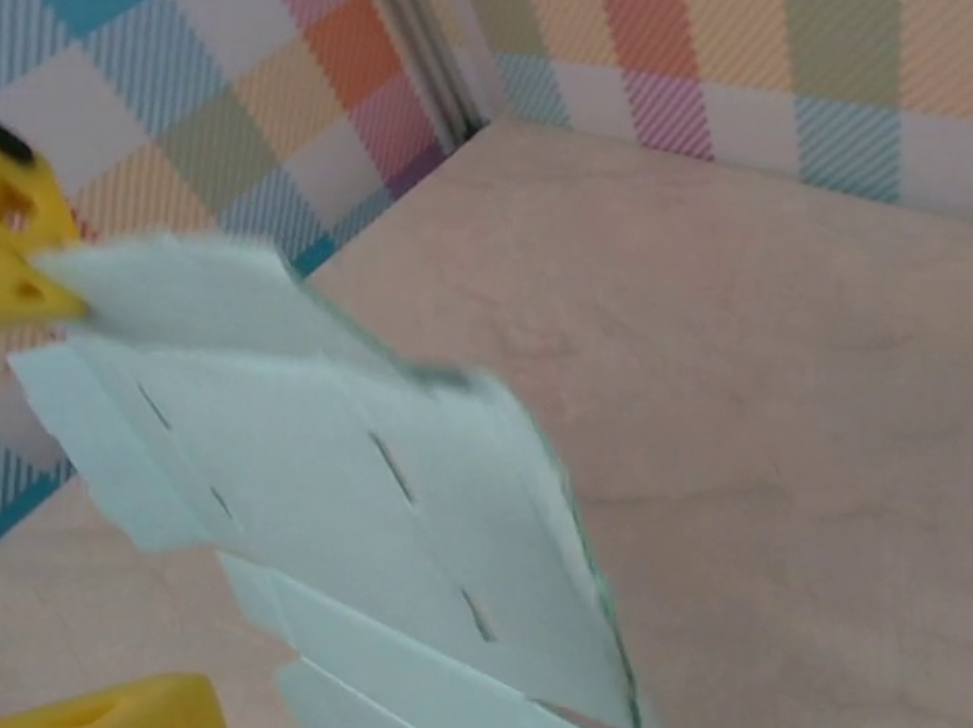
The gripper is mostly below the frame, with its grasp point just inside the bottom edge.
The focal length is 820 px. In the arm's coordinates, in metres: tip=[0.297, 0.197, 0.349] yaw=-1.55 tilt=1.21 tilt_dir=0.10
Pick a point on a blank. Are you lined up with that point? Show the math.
Blank: pixel (368, 525)
Going straight down, the gripper lands: below the image
Gap right in the image ≈ -0.077 m
Gap up in the image ≈ 0.079 m
Image right, in the arm's axes = (cos(yaw), sin(yaw)) = (cos(-1.55), sin(-1.55)) = (0.021, -1.000)
Image up, in the arm's axes = (-sin(yaw), cos(yaw)) = (1.000, 0.021)
Move = gap right * image right + gap up * image up = -0.077 * (0.021, -1.000) + 0.079 * (1.000, 0.021) = (0.077, 0.079) m
Target = tip + move = (0.297, 0.197) + (0.077, 0.079) = (0.374, 0.276) m
Distance to move = sqrt(0.077^2 + 0.079^2) = 0.110 m
Lined up (within 0.02 m)? 0.110 >= 0.02, so no
